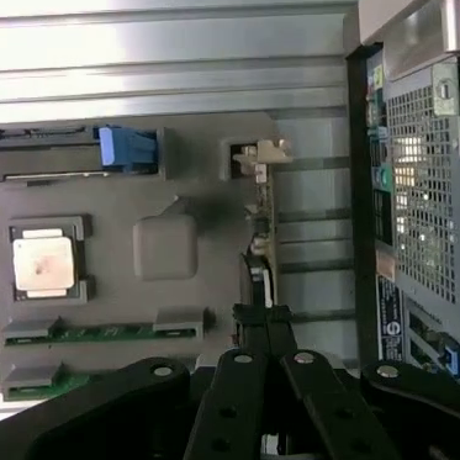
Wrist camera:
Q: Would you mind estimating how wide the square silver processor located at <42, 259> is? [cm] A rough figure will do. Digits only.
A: 4
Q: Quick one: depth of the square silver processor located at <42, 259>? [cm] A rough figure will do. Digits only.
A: 35
